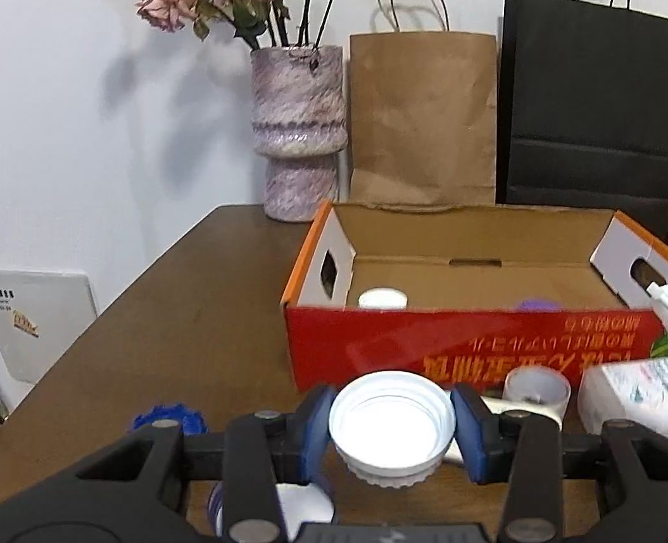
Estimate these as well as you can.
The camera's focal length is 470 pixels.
1. If you measured from the camera, how much farther would the red cardboard box at pixel (461, 350) be than the white jar lid at pixel (391, 429), in centimetres?
15.6 cm
2. If you measured from the camera, how much farther would the surface at (256, 185) be than the surface at (361, 438), in centimetres?
62.6 cm
3. If you measured from the camera, how much farther would the surface at (268, 279) be than the surface at (656, 328), in centimetres?
22.3 cm
4. How far away does the surface at (35, 109) sit from the point where this was shot, in centimetres?
76.1 cm
5. Let me know how far beyond the surface at (546, 343) the surface at (549, 44) sits along the viewing direction. Measure in centimetres.
21.8 cm
6. Can you estimate how far the white jar lid at pixel (391, 429) is from the red cardboard box at pixel (461, 350), in centimetres?
16.9 cm
